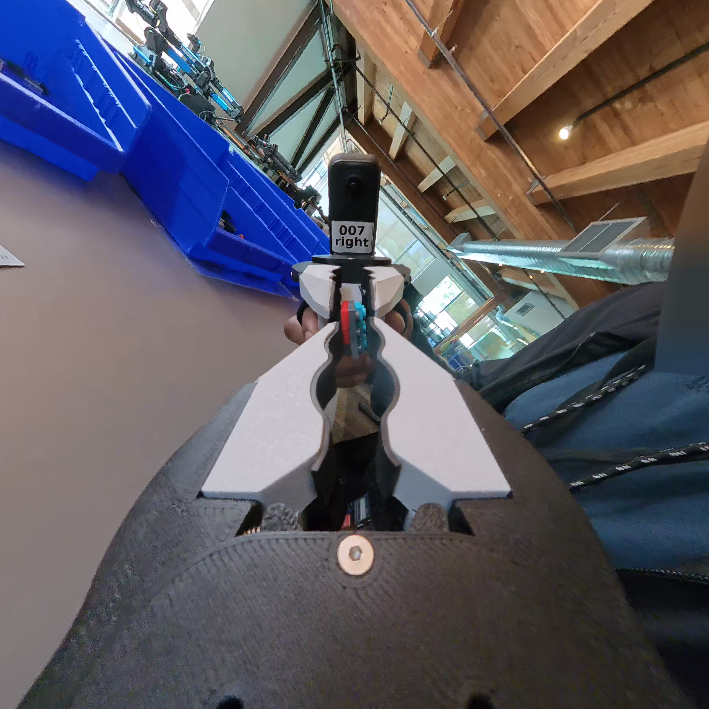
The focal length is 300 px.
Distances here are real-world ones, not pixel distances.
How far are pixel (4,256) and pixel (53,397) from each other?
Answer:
10.9 centimeters
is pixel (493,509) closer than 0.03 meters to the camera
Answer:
No.
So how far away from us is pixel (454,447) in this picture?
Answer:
I'd say 7.3 centimeters.
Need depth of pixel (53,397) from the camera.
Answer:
About 14.8 centimeters.
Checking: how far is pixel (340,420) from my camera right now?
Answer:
It's about 45.6 centimeters away.
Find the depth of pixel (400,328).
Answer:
I'd estimate 24.4 centimeters.
